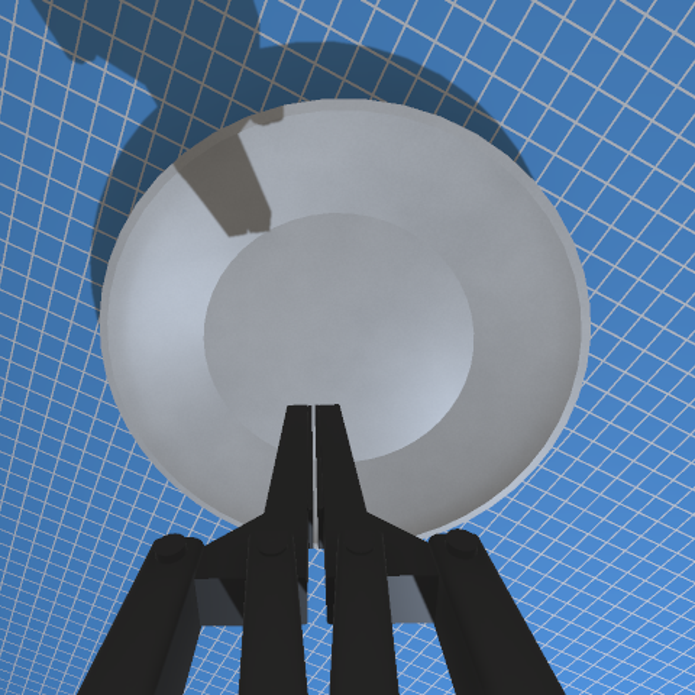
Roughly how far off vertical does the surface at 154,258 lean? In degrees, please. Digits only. 58
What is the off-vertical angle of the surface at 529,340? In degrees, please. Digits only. 61
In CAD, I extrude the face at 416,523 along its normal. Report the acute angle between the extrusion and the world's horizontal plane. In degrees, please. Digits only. 50
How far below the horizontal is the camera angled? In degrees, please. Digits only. 67
